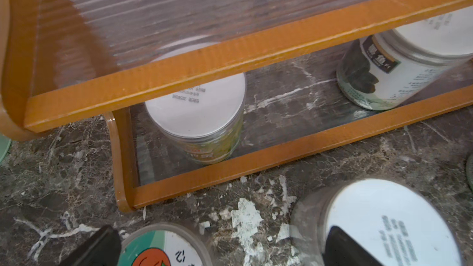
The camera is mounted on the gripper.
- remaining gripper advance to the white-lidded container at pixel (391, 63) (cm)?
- Around 13.2 cm.
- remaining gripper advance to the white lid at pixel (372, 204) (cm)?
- Around 4.5 cm.
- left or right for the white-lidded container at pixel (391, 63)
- Right.
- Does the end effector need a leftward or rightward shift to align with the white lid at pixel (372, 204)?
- Right.
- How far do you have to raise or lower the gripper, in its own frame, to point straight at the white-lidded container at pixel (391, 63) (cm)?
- 4.0 cm up.
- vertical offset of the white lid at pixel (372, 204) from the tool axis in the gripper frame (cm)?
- 3.2 cm down.
